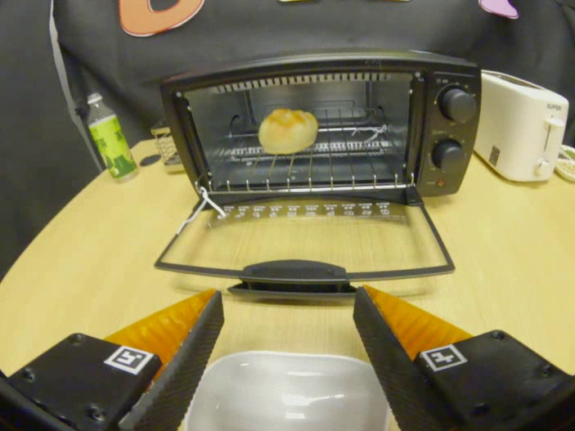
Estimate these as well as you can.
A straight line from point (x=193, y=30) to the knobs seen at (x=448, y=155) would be 0.628 meters long.
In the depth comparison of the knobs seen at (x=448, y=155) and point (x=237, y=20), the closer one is the knobs seen at (x=448, y=155).
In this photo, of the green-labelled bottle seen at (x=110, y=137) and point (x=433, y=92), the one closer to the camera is point (x=433, y=92).
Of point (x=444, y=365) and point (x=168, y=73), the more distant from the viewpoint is point (x=168, y=73).
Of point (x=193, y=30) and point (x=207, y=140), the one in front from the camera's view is point (x=207, y=140).
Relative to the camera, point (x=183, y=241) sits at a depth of 0.305 meters.
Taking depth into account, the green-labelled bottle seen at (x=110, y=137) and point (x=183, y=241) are 0.286 meters apart.
